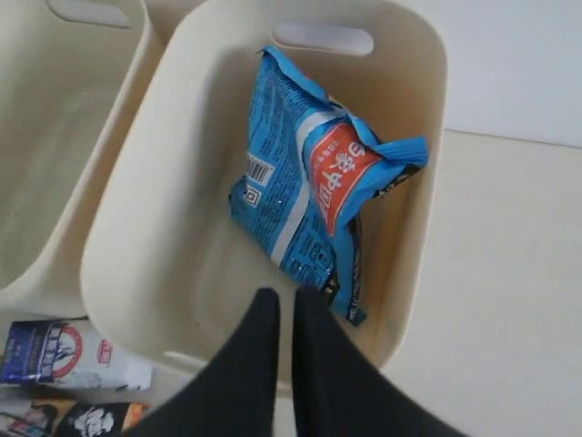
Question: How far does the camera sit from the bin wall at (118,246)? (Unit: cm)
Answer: Approximately 27.1 centimetres

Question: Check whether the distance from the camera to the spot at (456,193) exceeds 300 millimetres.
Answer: Yes

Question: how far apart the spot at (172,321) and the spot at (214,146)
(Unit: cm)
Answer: Approximately 14.3 centimetres

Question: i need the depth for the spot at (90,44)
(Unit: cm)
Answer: Approximately 40.6 centimetres

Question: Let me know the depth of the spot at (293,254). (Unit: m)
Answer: Approximately 0.320 metres

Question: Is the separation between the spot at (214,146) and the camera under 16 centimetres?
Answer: No

